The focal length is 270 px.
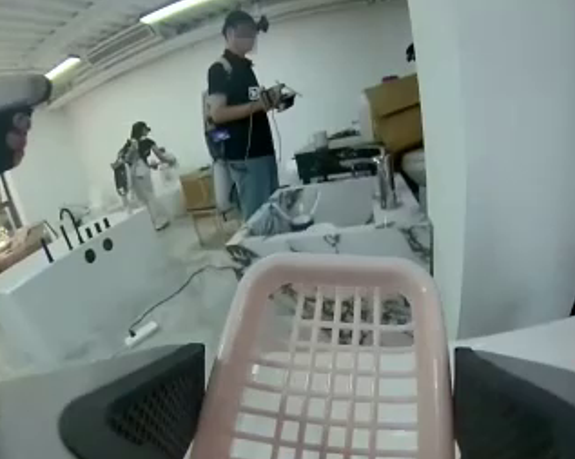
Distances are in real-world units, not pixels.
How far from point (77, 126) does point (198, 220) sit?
349.2 centimetres

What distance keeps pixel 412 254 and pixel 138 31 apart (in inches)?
172.05

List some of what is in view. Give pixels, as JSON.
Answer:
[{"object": "pink plastic lattice basket", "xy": [325, 429]}]

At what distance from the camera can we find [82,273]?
73.07 inches

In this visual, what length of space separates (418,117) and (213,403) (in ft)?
5.726

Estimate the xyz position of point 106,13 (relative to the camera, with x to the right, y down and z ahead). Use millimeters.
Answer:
(-2117, -2347, 2335)

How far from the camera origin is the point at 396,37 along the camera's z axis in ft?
9.949

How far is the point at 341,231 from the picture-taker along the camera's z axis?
1.821 ft

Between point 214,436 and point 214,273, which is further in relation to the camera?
point 214,273

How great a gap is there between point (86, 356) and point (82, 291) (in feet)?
1.553

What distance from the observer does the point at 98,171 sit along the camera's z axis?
4657 mm

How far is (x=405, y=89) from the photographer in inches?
56.72

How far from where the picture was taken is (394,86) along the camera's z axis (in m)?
1.450

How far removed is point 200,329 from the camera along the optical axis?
5.725 ft

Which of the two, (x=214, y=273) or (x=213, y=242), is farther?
(x=213, y=242)

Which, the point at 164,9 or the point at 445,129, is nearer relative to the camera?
the point at 445,129

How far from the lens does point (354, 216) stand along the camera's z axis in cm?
96.5

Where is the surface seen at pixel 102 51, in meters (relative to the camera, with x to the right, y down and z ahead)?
(-2.821, -2.553, 3.295)
